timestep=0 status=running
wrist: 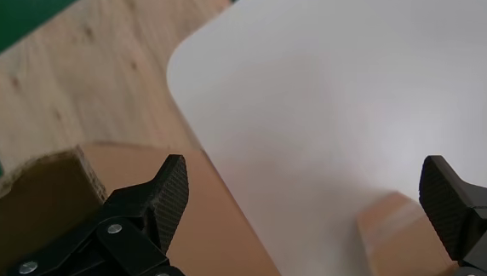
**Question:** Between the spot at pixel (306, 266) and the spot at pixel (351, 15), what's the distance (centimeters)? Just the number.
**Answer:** 24.5

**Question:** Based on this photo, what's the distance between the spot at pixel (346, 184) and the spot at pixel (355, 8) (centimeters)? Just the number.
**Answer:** 16.5

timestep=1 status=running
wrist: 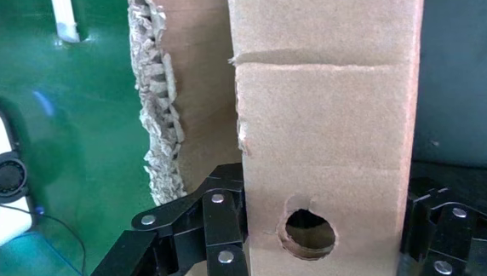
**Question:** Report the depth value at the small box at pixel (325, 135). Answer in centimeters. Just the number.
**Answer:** 12.1

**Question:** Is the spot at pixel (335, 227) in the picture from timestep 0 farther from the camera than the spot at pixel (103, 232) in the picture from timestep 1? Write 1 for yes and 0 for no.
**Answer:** 0

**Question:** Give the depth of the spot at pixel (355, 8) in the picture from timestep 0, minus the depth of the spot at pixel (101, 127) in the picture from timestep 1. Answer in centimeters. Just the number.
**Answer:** -97.3

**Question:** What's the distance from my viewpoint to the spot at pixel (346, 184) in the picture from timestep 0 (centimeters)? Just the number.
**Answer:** 34.6

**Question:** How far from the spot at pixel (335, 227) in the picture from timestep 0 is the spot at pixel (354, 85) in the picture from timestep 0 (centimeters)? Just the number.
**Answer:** 13.8

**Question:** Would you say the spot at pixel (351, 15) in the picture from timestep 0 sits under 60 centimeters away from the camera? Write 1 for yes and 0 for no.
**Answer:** 1

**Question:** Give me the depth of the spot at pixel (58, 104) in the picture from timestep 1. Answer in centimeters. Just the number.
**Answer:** 134.7

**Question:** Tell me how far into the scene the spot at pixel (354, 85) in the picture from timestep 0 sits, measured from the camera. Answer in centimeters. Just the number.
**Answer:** 34.1

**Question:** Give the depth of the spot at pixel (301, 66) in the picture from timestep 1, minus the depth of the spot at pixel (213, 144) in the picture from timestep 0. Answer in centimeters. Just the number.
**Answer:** -25.9

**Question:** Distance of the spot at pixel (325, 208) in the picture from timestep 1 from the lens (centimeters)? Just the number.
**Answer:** 12.8

